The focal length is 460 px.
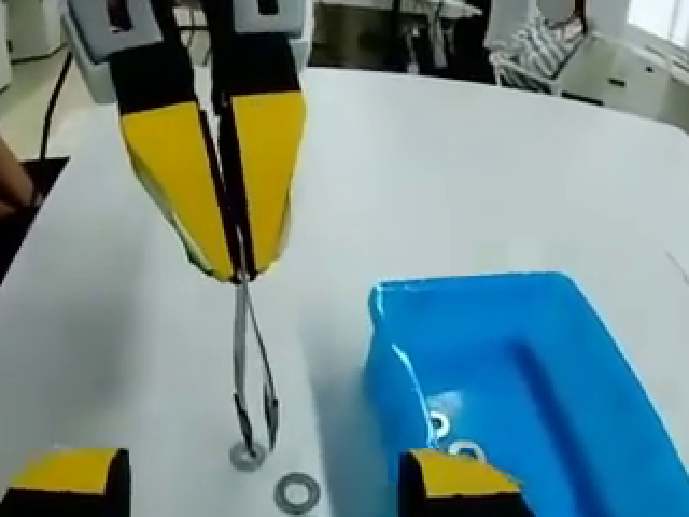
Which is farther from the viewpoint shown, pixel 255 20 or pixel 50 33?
pixel 50 33

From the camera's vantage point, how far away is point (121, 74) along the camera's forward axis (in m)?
0.104

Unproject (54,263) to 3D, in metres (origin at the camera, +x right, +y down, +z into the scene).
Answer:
(-0.189, 0.004, 0.256)

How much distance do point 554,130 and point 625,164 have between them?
4.66 inches

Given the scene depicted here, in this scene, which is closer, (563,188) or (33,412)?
(33,412)

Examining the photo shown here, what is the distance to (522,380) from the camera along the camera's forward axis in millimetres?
240

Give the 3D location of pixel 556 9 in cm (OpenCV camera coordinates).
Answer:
(98.7, -107.3, 164.8)

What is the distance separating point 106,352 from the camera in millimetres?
213

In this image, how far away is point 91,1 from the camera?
10.4 centimetres

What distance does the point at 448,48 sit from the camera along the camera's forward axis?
219.3cm

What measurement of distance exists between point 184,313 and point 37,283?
0.103 meters

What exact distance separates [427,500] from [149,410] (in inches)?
6.14

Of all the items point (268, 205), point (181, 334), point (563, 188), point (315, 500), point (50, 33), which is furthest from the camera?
point (50, 33)

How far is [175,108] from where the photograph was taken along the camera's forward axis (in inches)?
4.20

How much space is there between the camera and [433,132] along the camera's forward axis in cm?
50.3

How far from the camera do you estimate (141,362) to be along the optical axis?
0.213 m

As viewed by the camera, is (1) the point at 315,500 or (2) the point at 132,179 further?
(2) the point at 132,179

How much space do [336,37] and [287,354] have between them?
284.6cm

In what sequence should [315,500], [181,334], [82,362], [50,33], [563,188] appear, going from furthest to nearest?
1. [50,33]
2. [563,188]
3. [181,334]
4. [82,362]
5. [315,500]

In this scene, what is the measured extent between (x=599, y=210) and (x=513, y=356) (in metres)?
0.266

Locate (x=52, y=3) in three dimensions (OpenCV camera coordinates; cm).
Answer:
(-243.7, -225.6, 289.2)

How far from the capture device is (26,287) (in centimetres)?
23.5

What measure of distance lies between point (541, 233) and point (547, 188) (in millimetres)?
97
